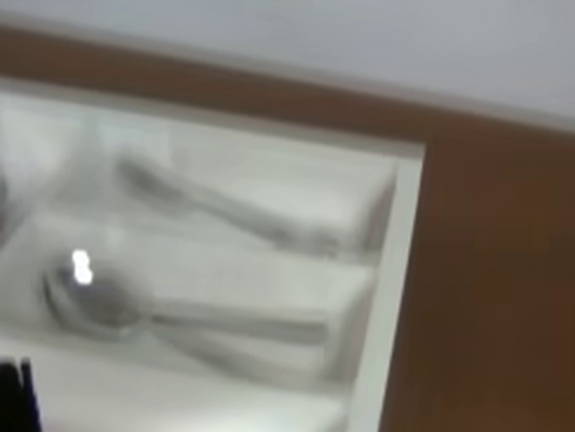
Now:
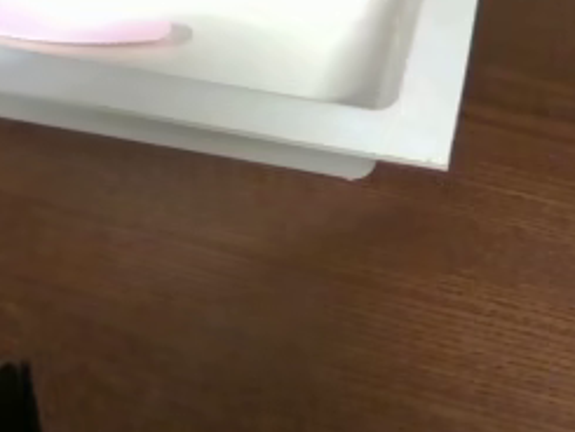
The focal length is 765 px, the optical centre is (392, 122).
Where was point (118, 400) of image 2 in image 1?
out of view
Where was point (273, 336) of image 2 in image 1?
out of view
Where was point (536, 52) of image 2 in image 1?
out of view
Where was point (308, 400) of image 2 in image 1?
out of view
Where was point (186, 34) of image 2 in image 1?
out of view
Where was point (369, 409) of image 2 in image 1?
out of view
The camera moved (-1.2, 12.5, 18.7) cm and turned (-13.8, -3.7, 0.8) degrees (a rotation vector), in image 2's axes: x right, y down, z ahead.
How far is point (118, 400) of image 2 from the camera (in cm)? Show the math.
Same point in image 1: out of view, so can't triangulate
Depth ≈ 21.1 cm
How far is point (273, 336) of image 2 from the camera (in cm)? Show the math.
Same point in image 1: out of view, so can't triangulate
Depth ≈ 22.4 cm
